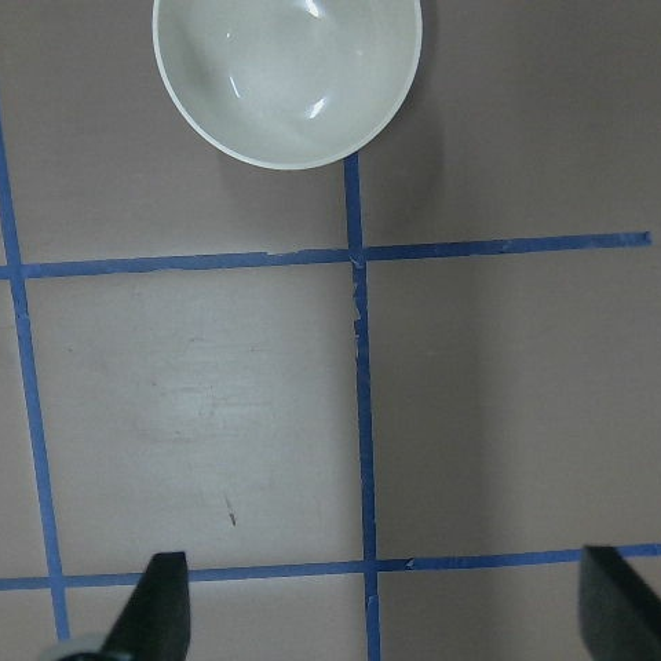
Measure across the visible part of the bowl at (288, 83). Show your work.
Actual span: about 14.6 cm
Opposite edges: (165, 84), (411, 84)
Span in pixels = 411 - 165 = 246 px
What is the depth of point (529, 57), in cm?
42.3
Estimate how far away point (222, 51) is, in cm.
42.1
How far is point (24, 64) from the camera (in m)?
0.419
